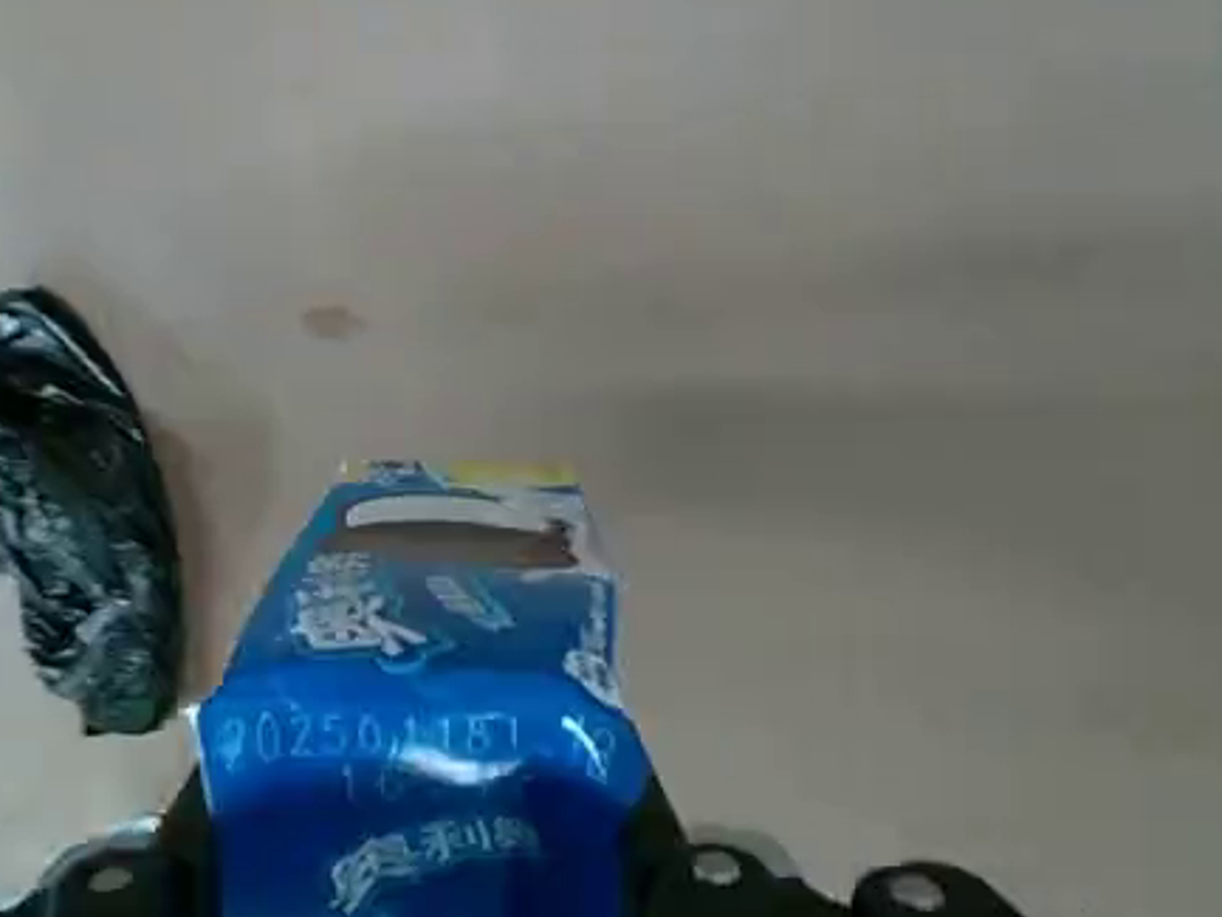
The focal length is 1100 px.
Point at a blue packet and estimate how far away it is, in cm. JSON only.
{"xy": [427, 766], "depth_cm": 12.3}
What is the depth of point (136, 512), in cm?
85.6
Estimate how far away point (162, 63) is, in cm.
75.5
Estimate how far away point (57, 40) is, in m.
0.820
